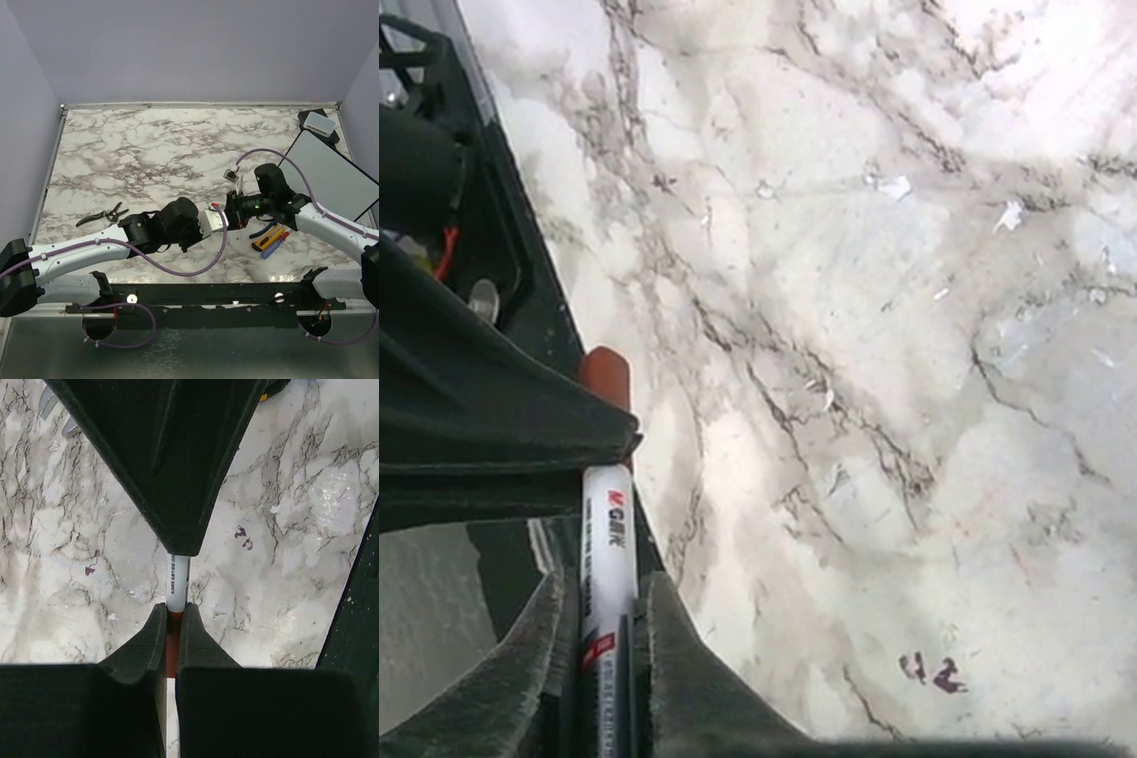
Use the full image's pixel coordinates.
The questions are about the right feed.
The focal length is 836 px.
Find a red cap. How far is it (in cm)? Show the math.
Location: (605, 368)
Opposite edges: (583, 360), (631, 388)
Size in the image = √((631 - 583)² + (388 - 360)²) = 56 px
Physical size ≈ 1.3 cm
Depth = focal length · physical size / size in the image = 836 · 1.3 / 56 = 19.4 cm
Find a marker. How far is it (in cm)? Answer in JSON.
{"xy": [605, 533], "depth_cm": 15.3}
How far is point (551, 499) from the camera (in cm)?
17.0
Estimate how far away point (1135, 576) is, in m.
0.205
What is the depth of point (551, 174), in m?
0.401
